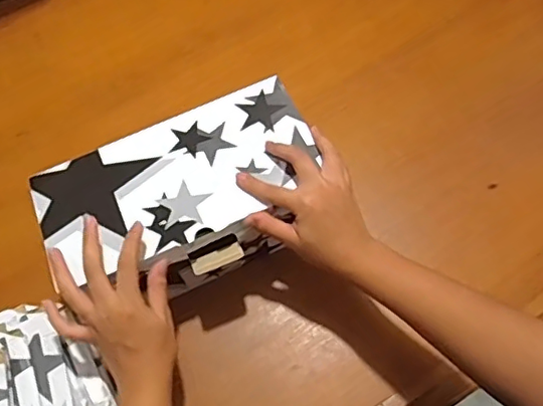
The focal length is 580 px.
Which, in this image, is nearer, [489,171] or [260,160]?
[260,160]

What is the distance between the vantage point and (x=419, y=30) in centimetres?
76.5

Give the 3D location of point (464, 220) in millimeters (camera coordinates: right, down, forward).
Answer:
(214, 20, 645)

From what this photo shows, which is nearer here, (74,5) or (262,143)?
(262,143)

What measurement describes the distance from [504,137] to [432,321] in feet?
1.056

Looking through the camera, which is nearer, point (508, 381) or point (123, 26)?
point (508, 381)

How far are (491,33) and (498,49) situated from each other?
2.9 cm

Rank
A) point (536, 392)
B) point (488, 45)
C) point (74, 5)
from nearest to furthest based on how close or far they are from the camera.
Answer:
point (536, 392) < point (488, 45) < point (74, 5)

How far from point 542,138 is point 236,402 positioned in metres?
0.453

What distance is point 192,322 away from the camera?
61.2cm

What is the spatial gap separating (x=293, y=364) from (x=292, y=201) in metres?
0.179

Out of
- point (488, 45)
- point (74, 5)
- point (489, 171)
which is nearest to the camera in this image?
point (489, 171)

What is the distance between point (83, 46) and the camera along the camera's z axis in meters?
0.784

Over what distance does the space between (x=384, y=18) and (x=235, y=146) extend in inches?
13.17

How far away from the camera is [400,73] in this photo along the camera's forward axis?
733 millimetres

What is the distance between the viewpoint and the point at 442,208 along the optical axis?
0.656 meters

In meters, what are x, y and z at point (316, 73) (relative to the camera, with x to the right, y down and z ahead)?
(0.057, -0.165, 0.739)

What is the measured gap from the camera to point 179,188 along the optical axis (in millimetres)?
559

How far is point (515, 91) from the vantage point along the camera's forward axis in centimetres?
70.5

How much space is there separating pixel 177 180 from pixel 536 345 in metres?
0.342

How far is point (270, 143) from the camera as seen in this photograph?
1.868 ft

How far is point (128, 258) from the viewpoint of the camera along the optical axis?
494mm

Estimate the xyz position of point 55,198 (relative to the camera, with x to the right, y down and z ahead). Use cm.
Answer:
(-21.0, -0.4, 56.4)
